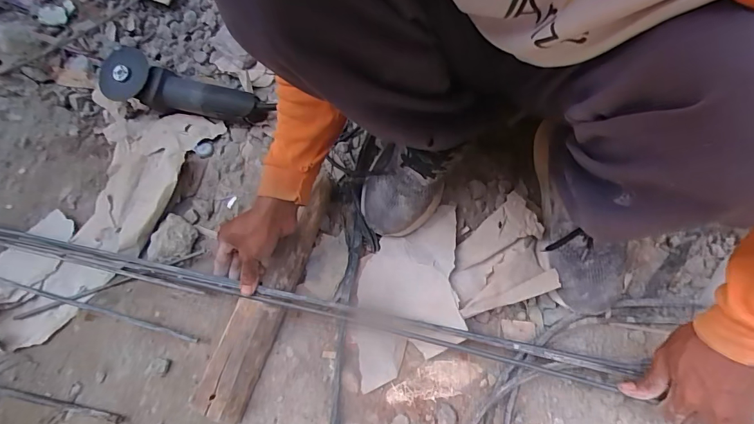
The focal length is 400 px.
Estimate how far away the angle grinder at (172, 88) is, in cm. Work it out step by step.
Edge pixels: (100, 66), (273, 109)
Actual size ≈ 31.4 cm
Size in pixels = √((273 − 100)² + (109 − 66)²) = 178 px
Distance from the camera = focal length × actual size / size in pixels = 400 × 31.4 / 178 = 70.6 cm
